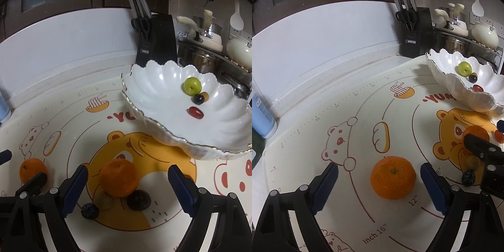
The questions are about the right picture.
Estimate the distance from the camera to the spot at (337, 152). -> Around 0.17m.
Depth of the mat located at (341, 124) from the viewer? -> Around 0.20m.
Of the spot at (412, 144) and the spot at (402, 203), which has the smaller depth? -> The spot at (402, 203).
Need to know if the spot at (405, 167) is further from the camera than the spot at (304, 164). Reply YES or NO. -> NO.
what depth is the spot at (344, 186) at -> Around 0.13m.
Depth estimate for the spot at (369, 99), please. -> Around 0.24m.
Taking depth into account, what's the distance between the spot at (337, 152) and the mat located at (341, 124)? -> Around 0.06m.
